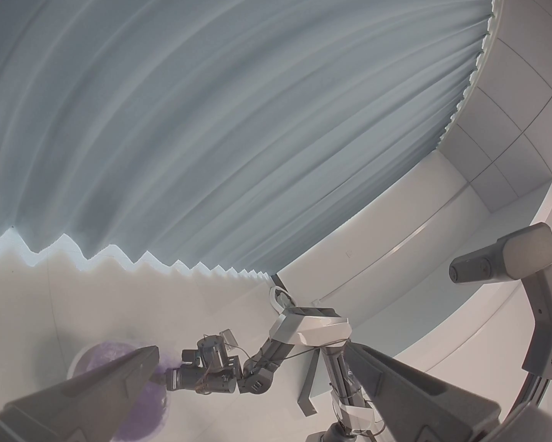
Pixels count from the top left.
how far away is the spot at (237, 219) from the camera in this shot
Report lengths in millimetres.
1006
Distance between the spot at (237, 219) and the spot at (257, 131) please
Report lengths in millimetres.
479
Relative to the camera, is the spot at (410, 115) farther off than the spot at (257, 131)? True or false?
true
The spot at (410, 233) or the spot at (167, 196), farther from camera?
spot at (410, 233)
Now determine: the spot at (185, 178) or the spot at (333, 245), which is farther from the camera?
spot at (333, 245)
